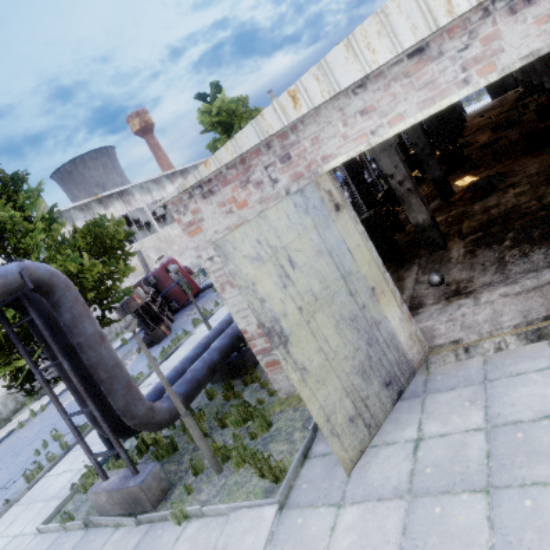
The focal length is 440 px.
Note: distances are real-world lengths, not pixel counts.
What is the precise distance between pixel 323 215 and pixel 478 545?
4.66 meters

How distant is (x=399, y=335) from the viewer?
795 centimetres

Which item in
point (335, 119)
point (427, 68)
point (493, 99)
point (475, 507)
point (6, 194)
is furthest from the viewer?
point (493, 99)

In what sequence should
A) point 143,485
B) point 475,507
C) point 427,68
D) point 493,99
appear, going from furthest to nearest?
point 493,99
point 143,485
point 427,68
point 475,507

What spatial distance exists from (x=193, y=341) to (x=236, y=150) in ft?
42.4

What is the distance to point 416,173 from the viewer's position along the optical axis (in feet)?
68.5

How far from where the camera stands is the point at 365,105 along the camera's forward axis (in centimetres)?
695

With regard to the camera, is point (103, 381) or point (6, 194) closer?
point (103, 381)

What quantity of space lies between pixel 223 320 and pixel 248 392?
3.17 m

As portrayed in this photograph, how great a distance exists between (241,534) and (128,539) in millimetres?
2842

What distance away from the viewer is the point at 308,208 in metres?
7.16

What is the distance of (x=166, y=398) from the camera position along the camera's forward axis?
1021cm

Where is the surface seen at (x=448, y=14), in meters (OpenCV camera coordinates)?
(2.41, -3.63, 5.79)

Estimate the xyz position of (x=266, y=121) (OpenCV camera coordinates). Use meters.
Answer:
(-0.15, -2.70, 7.45)

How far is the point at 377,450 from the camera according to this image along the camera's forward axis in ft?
23.0

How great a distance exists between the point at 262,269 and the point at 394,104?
3.36 meters

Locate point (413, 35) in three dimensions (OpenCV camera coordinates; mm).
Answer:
(2003, -3477, 6052)

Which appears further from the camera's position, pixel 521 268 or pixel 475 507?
pixel 521 268

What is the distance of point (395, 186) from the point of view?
12677mm

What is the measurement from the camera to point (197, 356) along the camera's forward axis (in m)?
12.6

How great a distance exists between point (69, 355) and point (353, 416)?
6.16 m

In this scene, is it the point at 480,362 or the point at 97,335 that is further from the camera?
the point at 97,335

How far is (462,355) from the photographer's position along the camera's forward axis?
794 centimetres
